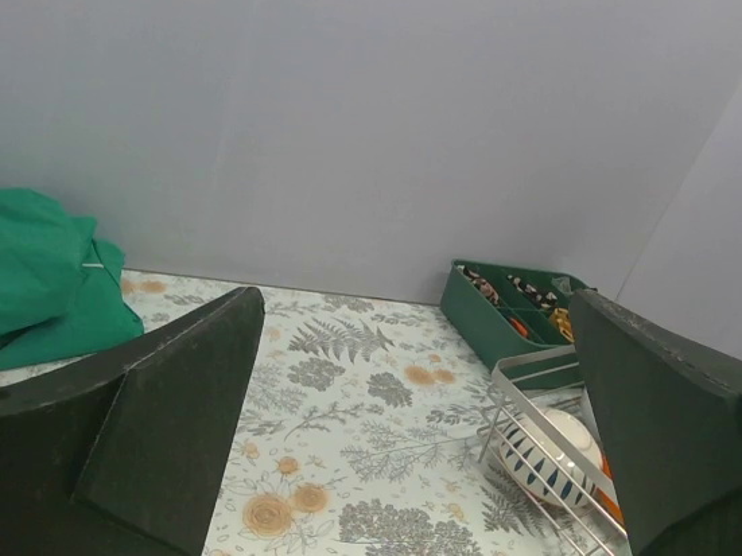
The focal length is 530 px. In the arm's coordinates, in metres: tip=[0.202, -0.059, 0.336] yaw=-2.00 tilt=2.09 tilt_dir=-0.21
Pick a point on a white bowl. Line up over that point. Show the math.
White bowl: at (560, 471)
Going straight down, the gripper lands: below the picture
Gap right in the picture ≈ 0.238 m
Gap up in the picture ≈ 0.280 m
Picture right, in the arm's axes = (cos(yaw), sin(yaw)) = (cos(-2.00), sin(-2.00)) = (-0.416, -0.909)
Picture up, in the arm's axes = (-sin(yaw), cos(yaw)) = (0.909, -0.416)
Move = gap right × picture right + gap up × picture up = 0.238 × (-0.416, -0.909) + 0.280 × (0.909, -0.416) = (0.156, -0.333) m
Goal = tip + move = (0.202, -0.059) + (0.156, -0.333) = (0.358, -0.392) m
Distance to move = √(0.156² + (-0.333)²) = 0.368 m
Lined up to begin with (within 0.02 m)? 0.368 ≥ 0.02, so no
